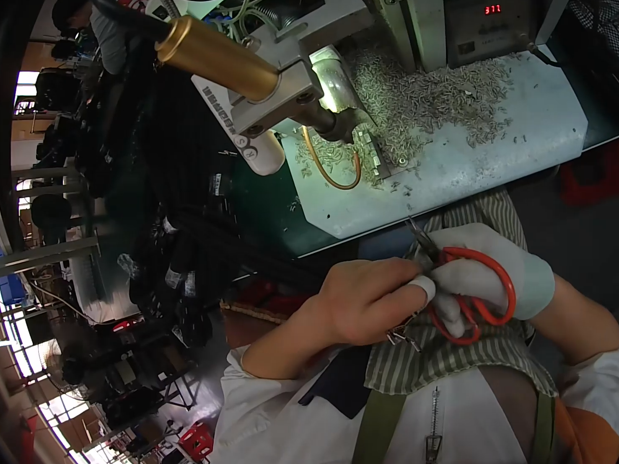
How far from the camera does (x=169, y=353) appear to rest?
65.18 inches

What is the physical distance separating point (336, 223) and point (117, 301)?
99.3 cm

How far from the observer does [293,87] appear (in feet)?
0.293

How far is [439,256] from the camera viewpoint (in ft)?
0.585

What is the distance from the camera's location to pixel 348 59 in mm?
273

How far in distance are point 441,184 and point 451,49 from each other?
15.7cm

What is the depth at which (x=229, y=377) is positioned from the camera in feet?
1.051

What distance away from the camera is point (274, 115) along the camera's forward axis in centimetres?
9.8

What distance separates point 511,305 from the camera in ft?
0.418

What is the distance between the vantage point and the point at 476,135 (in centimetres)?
22.1

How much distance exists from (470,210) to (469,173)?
0.200 meters

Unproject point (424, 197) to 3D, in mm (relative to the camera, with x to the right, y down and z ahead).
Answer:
(124, -38, 260)

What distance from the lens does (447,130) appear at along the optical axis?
237 millimetres

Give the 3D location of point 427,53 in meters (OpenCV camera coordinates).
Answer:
(0.116, -0.188, 0.200)

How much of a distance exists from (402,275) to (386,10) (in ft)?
0.688

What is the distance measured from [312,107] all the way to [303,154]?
0.203m

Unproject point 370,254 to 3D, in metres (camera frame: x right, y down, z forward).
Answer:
(0.114, 0.042, 0.473)
